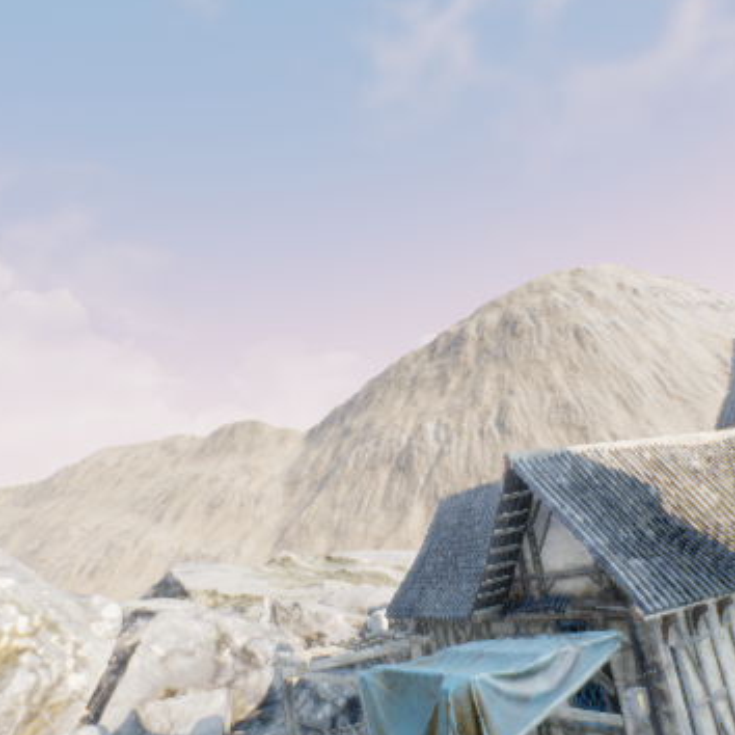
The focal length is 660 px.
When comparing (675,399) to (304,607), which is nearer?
(304,607)

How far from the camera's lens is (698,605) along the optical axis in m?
10.9

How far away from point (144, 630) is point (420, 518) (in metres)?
55.3

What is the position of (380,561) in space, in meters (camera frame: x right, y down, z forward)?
(0.93, 10.38, 36.06)

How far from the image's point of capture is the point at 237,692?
851 inches

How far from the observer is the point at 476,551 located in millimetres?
17170

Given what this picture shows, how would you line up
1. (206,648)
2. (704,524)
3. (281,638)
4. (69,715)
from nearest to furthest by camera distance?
(704,524) → (69,715) → (206,648) → (281,638)

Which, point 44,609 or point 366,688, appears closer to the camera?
point 366,688

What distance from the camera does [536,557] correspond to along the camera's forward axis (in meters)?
13.6

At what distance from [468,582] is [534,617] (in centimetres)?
334

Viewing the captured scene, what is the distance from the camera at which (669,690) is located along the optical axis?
10.4 metres

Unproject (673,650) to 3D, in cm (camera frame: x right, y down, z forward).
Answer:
(501, 460, 1059)

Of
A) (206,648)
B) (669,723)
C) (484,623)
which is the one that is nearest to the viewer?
(669,723)

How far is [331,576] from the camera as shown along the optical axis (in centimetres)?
3544

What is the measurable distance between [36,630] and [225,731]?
20.7 feet

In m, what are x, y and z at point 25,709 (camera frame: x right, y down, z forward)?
(-8.94, 9.05, 18.82)

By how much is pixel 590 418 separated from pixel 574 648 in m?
71.2

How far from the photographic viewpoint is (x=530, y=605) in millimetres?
13589

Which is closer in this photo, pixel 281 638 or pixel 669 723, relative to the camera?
pixel 669 723

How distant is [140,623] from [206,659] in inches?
103

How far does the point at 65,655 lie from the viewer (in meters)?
20.2

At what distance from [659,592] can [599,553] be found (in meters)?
1.08

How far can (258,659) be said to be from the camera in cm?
2268
